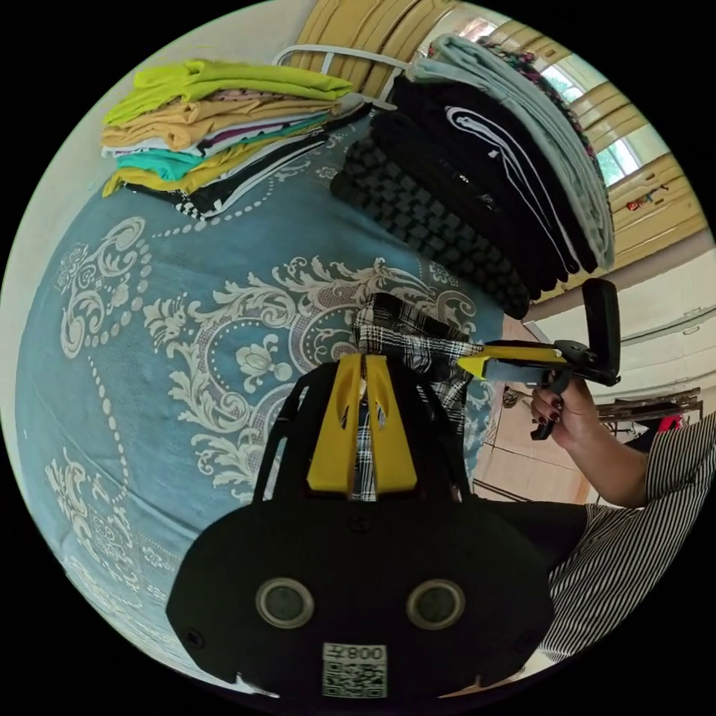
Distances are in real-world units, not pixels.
> What is the distance between the spot at column 206, row 403 and the spot at column 333, row 282, measured point to point?
about 7.2 in
> From the camera, how far is the spot at column 421, row 236?
about 9.5 in
> The spot at column 324, row 530 and the spot at column 206, row 403: how much farther off is the second one?
about 4.9 in
> How far back from the lens is the spot at column 333, row 282?
about 8.8 in
> What's the z-distance of the spot at column 304, row 300 from the camera?
about 8.3 in
> Who's closer to the camera, the spot at column 538, row 451 or the spot at column 247, row 354?
the spot at column 247, row 354
> How much is the distance from the spot at column 247, row 354 to the spot at column 538, row 451?
about 68.7 in
